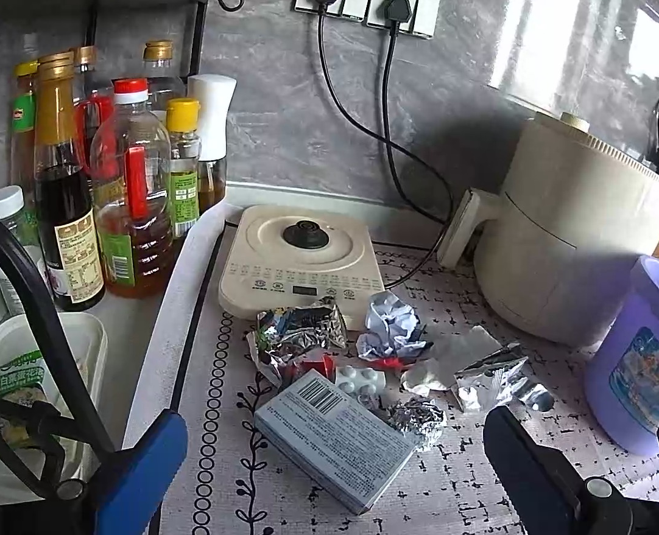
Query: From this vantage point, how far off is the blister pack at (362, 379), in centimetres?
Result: 28.7 cm
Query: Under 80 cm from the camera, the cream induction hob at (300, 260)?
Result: Yes
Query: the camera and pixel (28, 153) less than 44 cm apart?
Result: Yes
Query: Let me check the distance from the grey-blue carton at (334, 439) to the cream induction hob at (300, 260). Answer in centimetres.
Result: 21.8 cm
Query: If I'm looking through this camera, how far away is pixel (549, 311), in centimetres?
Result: 38.4 cm
